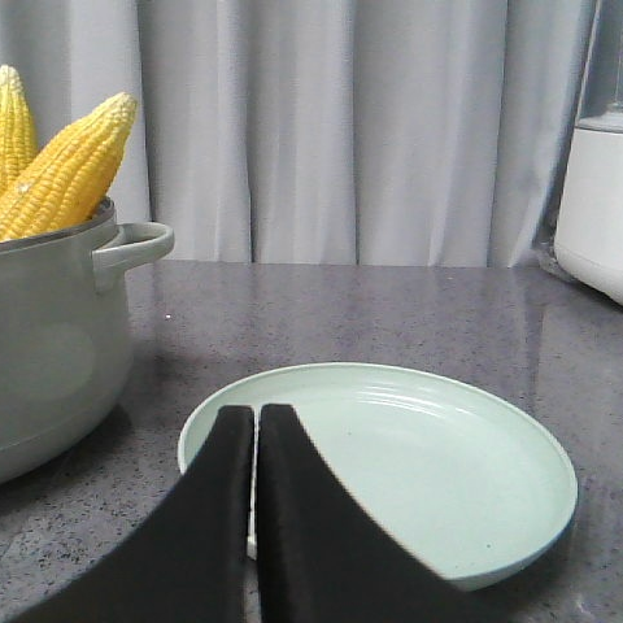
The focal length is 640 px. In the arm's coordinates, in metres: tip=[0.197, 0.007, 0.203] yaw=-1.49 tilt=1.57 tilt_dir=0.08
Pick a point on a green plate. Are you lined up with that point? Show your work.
Green plate: pixel (544, 499)
Spot straight below the gripper: below the image
Gap right in the image ≈ 0.136 m
Gap up in the image ≈ 0.145 m
Image right, in the arm's axes = (cos(yaw), sin(yaw)) = (cos(-1.49), sin(-1.49)) = (0.081, -0.997)
Image up, in the arm's axes = (-sin(yaw), cos(yaw)) = (0.997, 0.081)
Move = gap right × image right + gap up × image up = 0.136 × (0.081, -0.997) + 0.145 × (0.997, 0.081) = (0.156, -0.124) m
Target = tip + move = (0.197, 0.007) + (0.156, -0.124) = (0.353, -0.117) m
Length of the move = √(0.156² + (-0.124)²) = 0.199 m
Lined up (within 0.02 m)? 0.199 ≥ 0.02, so no
